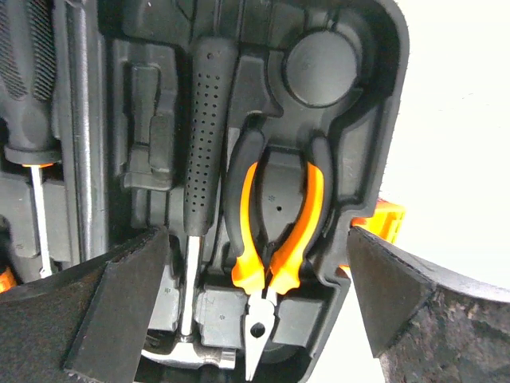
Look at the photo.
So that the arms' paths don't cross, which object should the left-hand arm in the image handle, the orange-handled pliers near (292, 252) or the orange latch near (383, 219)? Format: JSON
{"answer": "the orange-handled pliers"}

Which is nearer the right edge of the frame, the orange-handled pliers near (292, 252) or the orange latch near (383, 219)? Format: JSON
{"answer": "the orange latch"}

